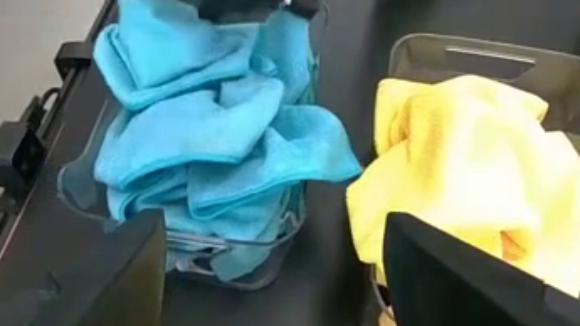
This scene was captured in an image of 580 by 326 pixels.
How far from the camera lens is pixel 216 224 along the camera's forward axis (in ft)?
1.222

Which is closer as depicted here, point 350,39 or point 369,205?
point 369,205

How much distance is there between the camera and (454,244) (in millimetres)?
93

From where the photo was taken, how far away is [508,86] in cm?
45.9

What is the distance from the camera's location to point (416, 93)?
0.405 meters

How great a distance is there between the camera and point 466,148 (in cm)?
35.1

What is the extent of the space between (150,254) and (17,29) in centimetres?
191.1

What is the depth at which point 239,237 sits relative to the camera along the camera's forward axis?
37.1 centimetres

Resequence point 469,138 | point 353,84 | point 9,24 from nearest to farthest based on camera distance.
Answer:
point 469,138, point 353,84, point 9,24

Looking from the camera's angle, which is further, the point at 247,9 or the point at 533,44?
the point at 533,44

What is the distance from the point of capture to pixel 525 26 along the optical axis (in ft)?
2.132

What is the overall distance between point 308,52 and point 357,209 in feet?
0.474

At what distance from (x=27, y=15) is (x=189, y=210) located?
5.588ft

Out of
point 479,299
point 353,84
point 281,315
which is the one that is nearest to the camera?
point 479,299

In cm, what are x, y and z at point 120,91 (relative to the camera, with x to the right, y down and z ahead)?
(-12.3, -5.1, 37.7)

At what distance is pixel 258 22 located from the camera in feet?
1.269

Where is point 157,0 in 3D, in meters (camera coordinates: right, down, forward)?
(-0.098, -0.119, 0.385)

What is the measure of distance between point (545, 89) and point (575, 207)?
0.359 ft

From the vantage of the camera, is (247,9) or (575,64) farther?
(575,64)

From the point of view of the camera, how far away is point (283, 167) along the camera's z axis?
1.201ft

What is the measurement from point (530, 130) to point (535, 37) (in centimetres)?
27.8

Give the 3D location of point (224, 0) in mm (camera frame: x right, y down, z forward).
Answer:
(-45, -109, 357)

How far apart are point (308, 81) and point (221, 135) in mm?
117
